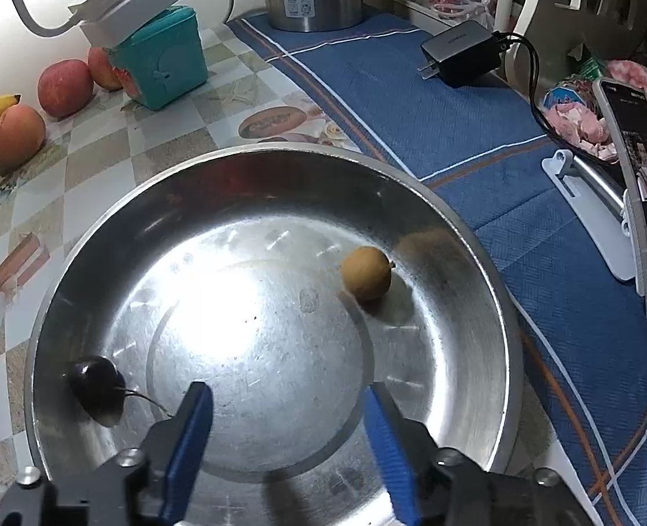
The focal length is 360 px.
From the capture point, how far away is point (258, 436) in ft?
0.472

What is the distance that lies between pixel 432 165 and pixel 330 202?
85 millimetres

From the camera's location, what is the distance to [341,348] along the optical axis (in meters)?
0.165

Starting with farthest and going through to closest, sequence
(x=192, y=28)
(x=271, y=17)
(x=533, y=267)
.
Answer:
(x=271, y=17), (x=192, y=28), (x=533, y=267)

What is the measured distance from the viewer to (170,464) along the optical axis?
6.6 centimetres

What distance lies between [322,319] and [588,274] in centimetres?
17.7

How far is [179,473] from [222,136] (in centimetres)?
24.2

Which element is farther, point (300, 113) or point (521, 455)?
point (300, 113)

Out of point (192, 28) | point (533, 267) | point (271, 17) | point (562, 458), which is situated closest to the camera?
point (562, 458)

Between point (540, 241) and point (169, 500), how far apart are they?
0.758ft

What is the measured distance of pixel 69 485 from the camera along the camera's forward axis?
0.055 m

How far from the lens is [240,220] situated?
0.205 m

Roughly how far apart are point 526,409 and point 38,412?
0.240m

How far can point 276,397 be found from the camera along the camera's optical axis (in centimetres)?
15.3

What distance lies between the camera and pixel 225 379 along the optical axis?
158mm

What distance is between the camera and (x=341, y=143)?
0.792 feet

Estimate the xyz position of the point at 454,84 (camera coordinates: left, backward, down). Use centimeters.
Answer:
(-12.6, -28.8, -17.0)

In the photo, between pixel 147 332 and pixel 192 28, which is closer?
pixel 147 332

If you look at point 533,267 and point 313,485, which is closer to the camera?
point 313,485

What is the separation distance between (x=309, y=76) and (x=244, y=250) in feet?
0.659

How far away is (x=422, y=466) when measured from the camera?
71 mm

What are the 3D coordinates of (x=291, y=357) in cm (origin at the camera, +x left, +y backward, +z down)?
(1.5, -16.4, 4.5)

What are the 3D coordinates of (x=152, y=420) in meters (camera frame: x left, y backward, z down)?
(0.083, -0.146, 0.077)
